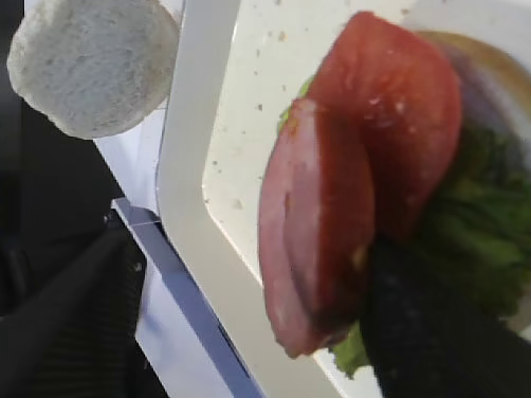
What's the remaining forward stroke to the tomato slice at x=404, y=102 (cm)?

2.2 cm

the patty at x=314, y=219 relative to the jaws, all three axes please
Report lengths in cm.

Right 1.4 cm, then up 1.6 cm, then back 0.4 cm

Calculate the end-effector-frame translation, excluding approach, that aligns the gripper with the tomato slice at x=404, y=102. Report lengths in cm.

Right 3.9 cm, then up 3.4 cm

